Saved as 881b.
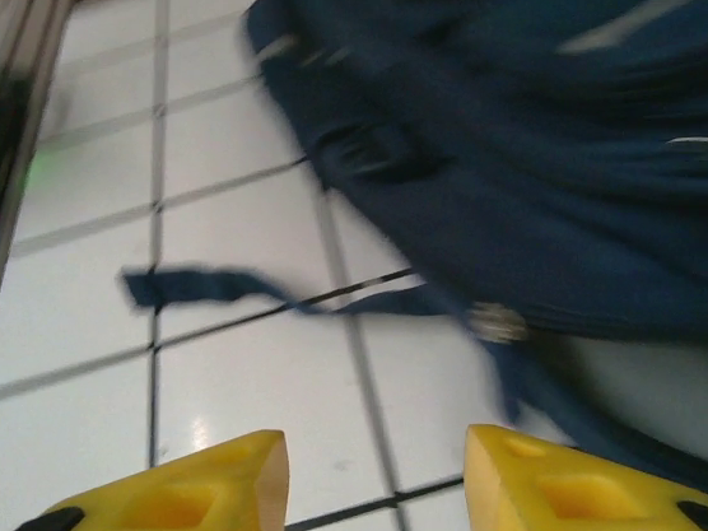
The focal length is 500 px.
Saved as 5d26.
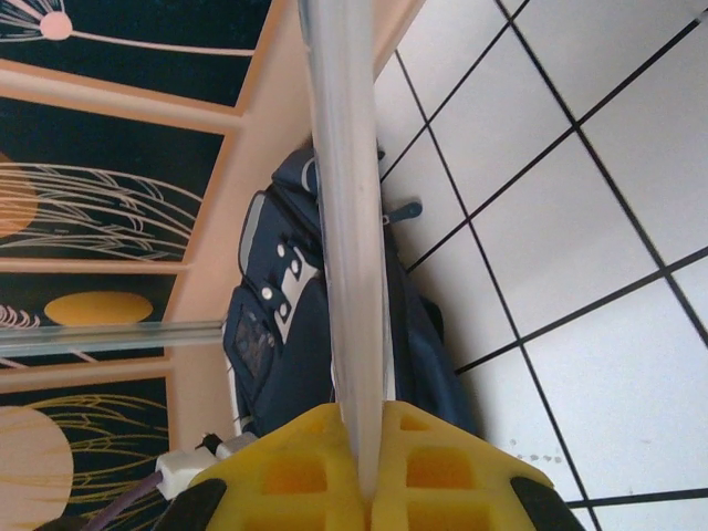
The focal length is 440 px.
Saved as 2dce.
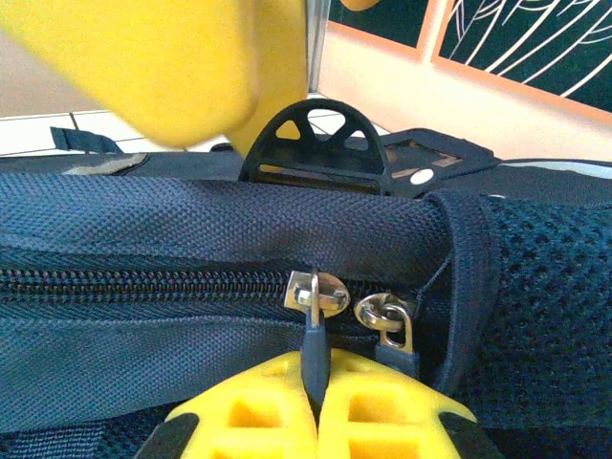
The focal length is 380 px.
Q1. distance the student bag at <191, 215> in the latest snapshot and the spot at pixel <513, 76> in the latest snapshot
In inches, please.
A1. 19.1 inches.

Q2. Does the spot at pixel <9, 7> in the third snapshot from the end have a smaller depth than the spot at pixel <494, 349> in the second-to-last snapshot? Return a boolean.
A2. False

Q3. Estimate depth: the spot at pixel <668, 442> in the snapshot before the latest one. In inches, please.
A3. 8.6 inches.

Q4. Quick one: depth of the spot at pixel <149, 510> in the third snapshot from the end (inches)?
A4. 2.7 inches.

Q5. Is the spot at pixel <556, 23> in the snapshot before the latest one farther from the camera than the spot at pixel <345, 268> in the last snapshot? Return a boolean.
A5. True

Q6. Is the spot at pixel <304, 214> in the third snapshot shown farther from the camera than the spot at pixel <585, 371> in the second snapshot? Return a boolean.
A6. False

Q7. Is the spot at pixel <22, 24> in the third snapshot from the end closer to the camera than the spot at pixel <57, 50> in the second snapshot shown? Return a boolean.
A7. False

